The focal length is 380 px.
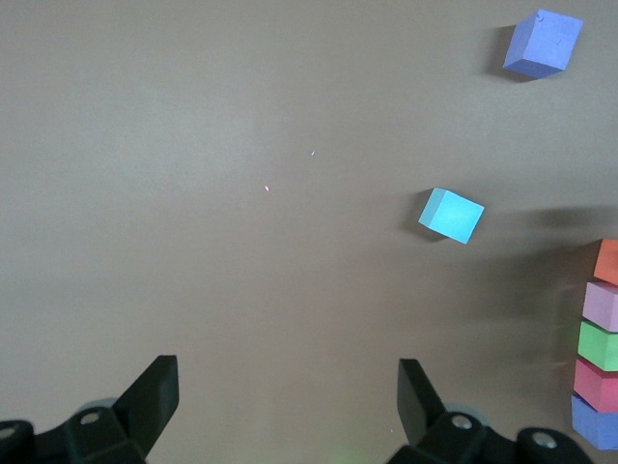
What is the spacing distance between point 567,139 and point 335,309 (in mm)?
445

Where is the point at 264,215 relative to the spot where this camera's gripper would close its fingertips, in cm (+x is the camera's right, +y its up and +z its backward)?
(-6.6, 9.6, -43.3)

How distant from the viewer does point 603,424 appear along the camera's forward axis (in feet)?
1.95

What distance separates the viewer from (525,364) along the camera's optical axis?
63.7 centimetres

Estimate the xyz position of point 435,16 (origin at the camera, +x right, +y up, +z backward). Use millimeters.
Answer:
(178, 317, -536)

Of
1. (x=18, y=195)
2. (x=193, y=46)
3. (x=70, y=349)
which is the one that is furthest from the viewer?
(x=70, y=349)

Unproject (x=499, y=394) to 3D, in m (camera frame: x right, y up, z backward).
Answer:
(0.328, -0.277, -0.649)

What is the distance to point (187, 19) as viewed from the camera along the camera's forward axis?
54.4cm

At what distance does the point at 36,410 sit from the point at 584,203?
3.293 ft

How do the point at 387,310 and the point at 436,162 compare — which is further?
the point at 387,310

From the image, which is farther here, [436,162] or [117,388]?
[117,388]

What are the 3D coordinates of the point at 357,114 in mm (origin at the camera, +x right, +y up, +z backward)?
(69, 183, -564)

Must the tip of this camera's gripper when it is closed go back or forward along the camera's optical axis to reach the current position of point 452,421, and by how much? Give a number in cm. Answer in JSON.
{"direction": "back", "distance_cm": 5.9}

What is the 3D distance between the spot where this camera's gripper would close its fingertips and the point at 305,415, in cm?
56.3

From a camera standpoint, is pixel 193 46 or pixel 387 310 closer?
pixel 193 46

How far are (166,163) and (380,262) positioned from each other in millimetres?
374

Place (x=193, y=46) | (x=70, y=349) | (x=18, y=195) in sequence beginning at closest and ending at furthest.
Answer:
(x=193, y=46), (x=18, y=195), (x=70, y=349)

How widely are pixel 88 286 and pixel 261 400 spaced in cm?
35.6

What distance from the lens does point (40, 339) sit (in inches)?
25.54

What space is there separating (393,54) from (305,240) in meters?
0.31

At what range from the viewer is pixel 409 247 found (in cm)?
60.2

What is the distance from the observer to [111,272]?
0.62 m

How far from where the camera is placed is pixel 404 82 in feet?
1.82

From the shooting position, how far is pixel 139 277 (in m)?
0.62

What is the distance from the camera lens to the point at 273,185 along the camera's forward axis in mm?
587

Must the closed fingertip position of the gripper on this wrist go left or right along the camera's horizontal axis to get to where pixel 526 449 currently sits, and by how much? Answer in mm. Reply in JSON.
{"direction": "right", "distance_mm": 65}

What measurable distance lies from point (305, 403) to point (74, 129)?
1.938ft
